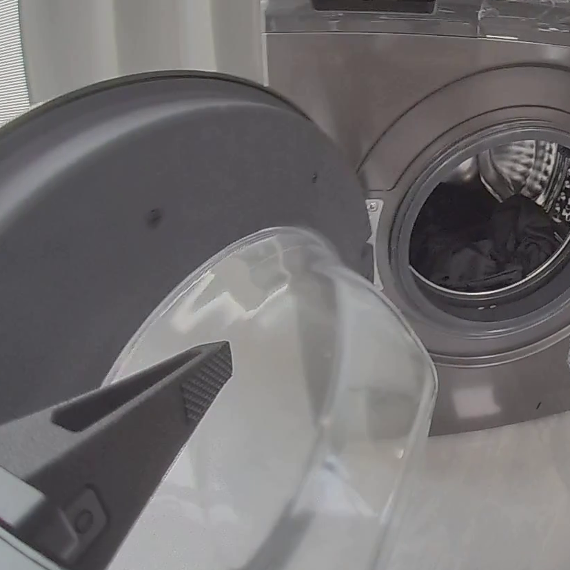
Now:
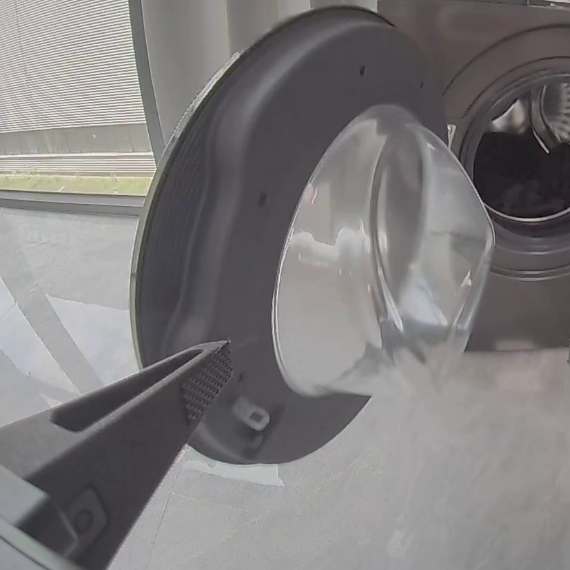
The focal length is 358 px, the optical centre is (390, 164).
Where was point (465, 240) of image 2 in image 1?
[386, 397]
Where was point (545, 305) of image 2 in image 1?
[503, 386]
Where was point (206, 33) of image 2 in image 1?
[93, 62]
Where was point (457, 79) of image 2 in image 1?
[382, 141]
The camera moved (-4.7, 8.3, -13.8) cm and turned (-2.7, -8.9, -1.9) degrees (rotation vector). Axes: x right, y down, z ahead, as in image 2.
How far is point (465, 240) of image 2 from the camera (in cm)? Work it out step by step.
Match in image 1: (386, 397)
Lens distortion: too large to triangulate
Depth by eye: about 39.1 cm
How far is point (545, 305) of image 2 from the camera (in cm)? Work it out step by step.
Match in image 1: (503, 386)
Lens distortion: too large to triangulate
Depth by eye: about 67.3 cm
